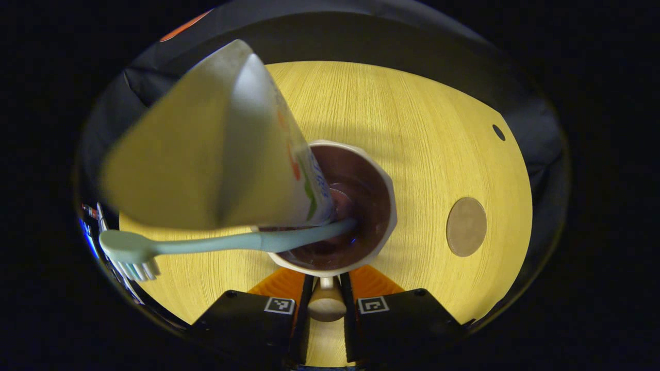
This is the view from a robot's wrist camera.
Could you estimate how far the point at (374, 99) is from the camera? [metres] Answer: 0.276
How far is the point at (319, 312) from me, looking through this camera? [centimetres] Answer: 6.2
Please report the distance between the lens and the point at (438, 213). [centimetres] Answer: 21.9
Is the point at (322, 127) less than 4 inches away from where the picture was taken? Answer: No.
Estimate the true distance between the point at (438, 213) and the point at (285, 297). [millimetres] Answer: 251
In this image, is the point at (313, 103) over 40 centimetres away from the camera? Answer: No.
